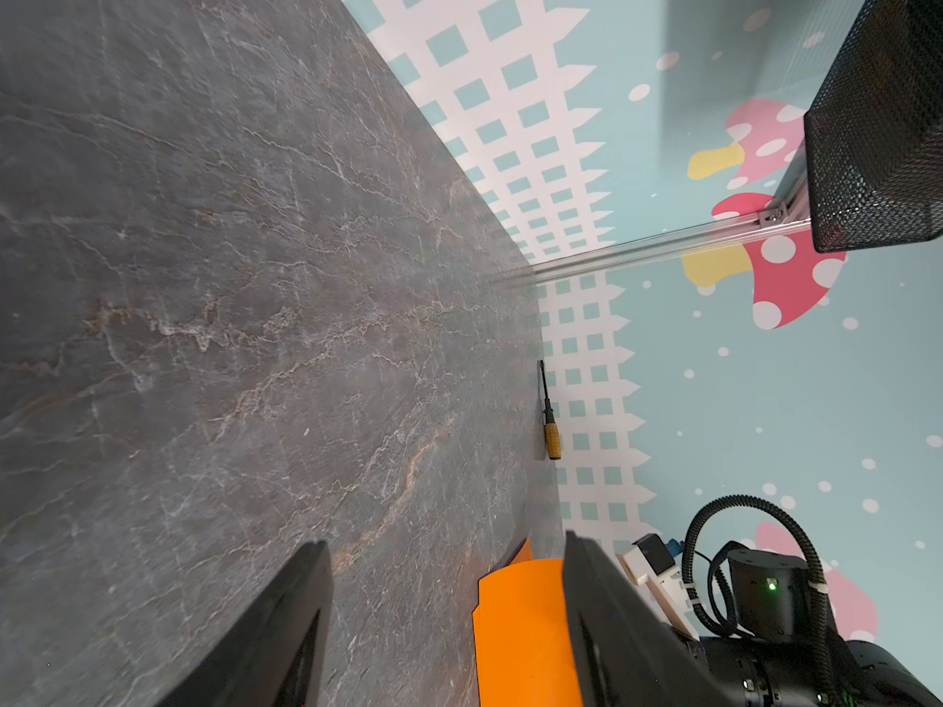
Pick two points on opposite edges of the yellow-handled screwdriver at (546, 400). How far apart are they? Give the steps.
Actual span ≈ 16.3 cm
Endpoints: (540, 360), (555, 459)
Apparent span = √((555 − 540)² + (459 − 360)²) = 100 px
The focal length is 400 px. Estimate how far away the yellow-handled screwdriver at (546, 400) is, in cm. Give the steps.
Depth = focal length × actual span / apparent span = 400 × 16.3 / 100 = 65.2 cm
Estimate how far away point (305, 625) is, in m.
0.085
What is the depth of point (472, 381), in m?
0.399
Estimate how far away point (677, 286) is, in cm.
74.6
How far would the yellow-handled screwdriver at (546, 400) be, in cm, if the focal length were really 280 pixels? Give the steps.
Depth = focal length × actual span / apparent span = 280 × 16.3 / 100 = 45.6 cm
